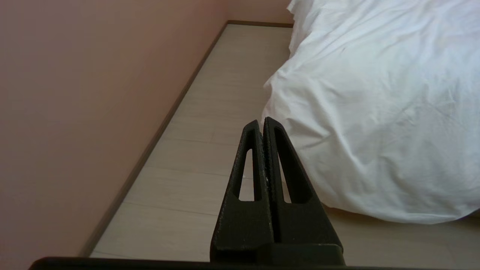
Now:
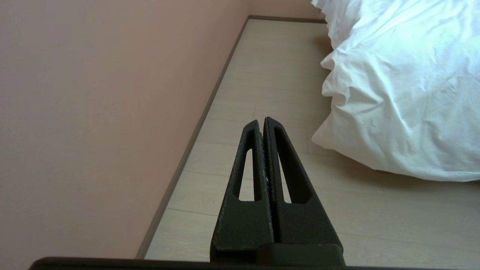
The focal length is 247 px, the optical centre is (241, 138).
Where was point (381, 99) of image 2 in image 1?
[326, 133]
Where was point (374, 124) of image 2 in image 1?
[321, 161]
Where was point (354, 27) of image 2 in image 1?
[301, 43]
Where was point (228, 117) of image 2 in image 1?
[185, 136]
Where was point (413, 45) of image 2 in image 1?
[364, 68]
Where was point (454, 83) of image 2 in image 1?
[412, 114]
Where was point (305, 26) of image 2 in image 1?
[286, 32]
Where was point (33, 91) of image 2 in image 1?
out of view
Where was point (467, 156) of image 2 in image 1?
[430, 198]
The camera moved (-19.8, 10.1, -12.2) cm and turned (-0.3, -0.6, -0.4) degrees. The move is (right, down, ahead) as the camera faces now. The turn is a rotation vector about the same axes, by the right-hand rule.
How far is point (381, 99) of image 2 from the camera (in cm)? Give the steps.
Match in image 1: (326, 133)
Lens distortion: small
Corrected for the turn = (326, 133) rotated by (0.3, 0.6, 0.4) degrees = (329, 132)
Parallax in x = 329 − 381 = -52 px
Pixels from centre = 329 − 241 = 88 px
Depth = (focal length × move right − pixels from centre × move ahead) ÷ parallax = (247 × (-19.8) − 88 × (-12.2)) ÷ (-52) = (-4890.6 − (-1073.6)) ÷ (-52) = -3817 ÷ (-52) = 73.4 cm
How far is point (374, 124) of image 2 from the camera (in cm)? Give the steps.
Match in image 1: (321, 161)
Lens distortion: small
Corrected for the turn = (321, 161) rotated by (0.3, 0.6, 0.4) degrees = (324, 160)
Parallax in x = 324 − 374 = -50 px
Pixels from centre = 324 − 241 = 83 px
Depth = (focal length × move right − pixels from centre × move ahead) ÷ parallax = (247 × (-19.8) − 83 × (-12.2)) ÷ (-50) = (-4890.6 − (-1012.6)) ÷ (-50) = -3878 ÷ (-50) = 77.6 cm
